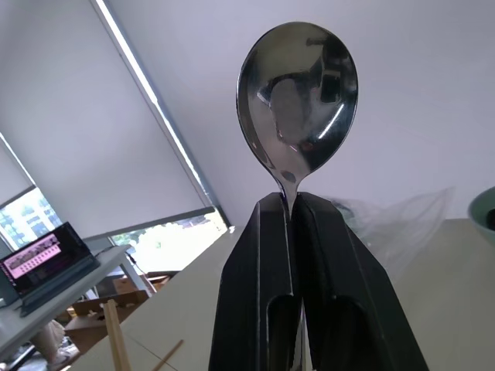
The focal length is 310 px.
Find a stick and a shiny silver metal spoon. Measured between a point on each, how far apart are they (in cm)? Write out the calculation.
Stick: at (167, 357), depth ≈ 51.1 cm
Shiny silver metal spoon: at (298, 81), depth ≈ 10.5 cm
Gap across the image ≈ 35.8 cm
Depth gap = 51.1 − 10.5 = 40.6 cm
Total distance = √(gap across the image² + depth gap²) = √(35.8² + 40.6²) = 54.1 cm
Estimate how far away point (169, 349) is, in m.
0.527
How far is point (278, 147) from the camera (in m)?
0.106
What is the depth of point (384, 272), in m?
0.066
